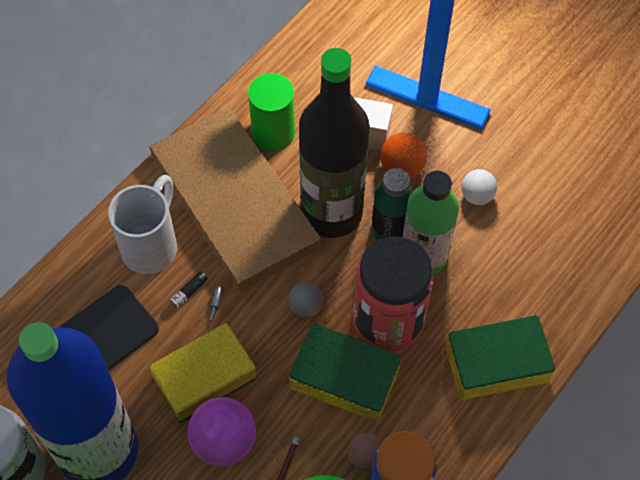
Prompt: Looking at this photo, what's the depth of the spot at column 199, row 386? Give it in meters.
Response: 1.24

Prompt: Looking at this photo, what's the depth of the bottle located at column 72, row 403? Give it in meters.
Response: 1.01

Prompt: Looking at this photo, what's the depth of the ball located at column 221, row 431? Give it in meters.
Response: 1.18

Prompt: Looking at this photo, what's the depth of the box located at column 235, row 198? Give it in meters.
Response: 1.36

Prompt: Looking at this photo, what's the depth of the spot at column 401, row 230? Give it in meters.
Response: 1.34

Prompt: Looking at this photo, what's the depth of the mug located at column 142, row 218? Give it in meters.
Response: 1.35

Prompt: Depth order question: does the spot at column 70, row 69 come after the spot at column 265, row 463 going away from the camera? Reply YES or NO.
Response: YES

